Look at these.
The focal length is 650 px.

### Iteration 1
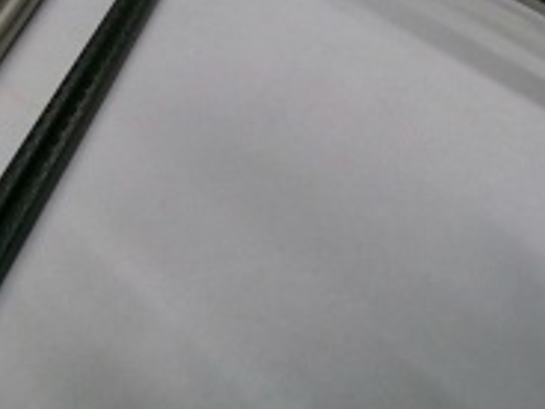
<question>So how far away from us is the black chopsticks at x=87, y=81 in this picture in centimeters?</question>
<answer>16.4 centimetres</answer>
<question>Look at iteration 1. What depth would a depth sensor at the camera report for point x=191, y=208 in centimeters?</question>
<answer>14.6 centimetres</answer>
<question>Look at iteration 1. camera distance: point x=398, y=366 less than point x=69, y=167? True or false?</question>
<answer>true</answer>

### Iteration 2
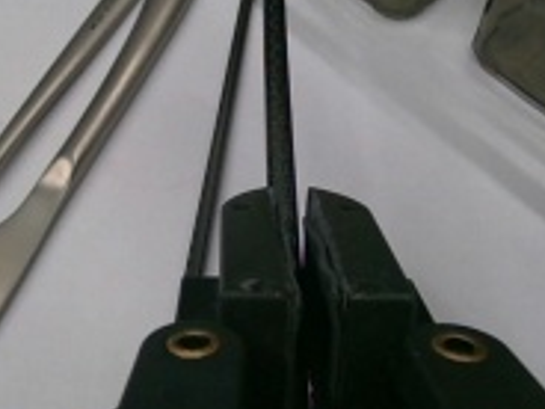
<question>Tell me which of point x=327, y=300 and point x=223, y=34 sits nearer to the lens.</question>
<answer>point x=327, y=300</answer>
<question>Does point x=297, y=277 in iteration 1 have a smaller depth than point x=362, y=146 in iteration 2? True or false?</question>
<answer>true</answer>

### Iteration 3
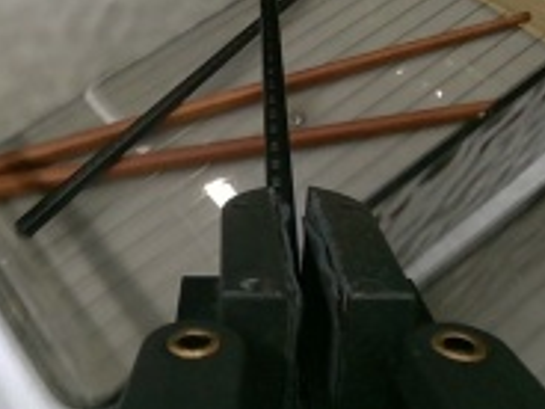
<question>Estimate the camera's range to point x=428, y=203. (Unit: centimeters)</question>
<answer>19.2 centimetres</answer>
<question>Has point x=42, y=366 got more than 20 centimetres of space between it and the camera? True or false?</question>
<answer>false</answer>
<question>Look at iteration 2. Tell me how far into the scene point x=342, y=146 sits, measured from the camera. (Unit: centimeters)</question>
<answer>21.0 centimetres</answer>

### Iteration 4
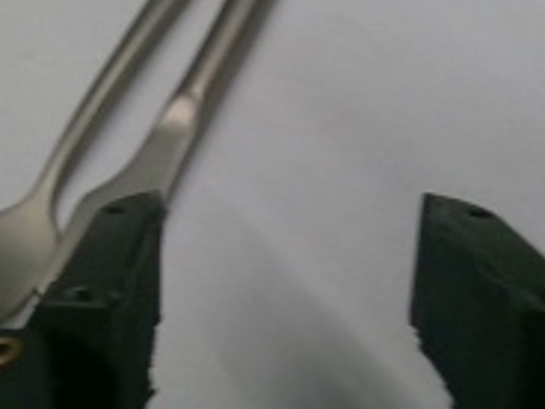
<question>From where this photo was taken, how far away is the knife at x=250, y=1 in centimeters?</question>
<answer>17.9 centimetres</answer>
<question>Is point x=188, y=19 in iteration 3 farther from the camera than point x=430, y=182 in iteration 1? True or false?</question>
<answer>true</answer>
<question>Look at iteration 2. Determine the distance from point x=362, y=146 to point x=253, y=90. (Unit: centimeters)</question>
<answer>4.3 centimetres</answer>
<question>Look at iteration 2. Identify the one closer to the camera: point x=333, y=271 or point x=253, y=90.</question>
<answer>point x=333, y=271</answer>
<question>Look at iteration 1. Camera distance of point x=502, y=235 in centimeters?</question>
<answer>14.2 centimetres</answer>
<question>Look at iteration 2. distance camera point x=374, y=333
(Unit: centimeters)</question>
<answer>7.3 centimetres</answer>
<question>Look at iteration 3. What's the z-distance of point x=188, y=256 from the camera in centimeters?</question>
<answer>23.6 centimetres</answer>
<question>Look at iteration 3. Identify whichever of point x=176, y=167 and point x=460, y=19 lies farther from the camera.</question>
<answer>point x=460, y=19</answer>
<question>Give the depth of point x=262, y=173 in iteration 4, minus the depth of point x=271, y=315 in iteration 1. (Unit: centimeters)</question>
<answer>2.4 centimetres</answer>
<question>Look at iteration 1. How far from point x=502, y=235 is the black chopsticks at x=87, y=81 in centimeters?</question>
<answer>10.7 centimetres</answer>
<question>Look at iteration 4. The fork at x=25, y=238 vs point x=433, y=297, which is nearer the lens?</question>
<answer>point x=433, y=297</answer>
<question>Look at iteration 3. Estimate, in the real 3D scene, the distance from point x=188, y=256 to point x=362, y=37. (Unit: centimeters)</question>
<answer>13.2 centimetres</answer>
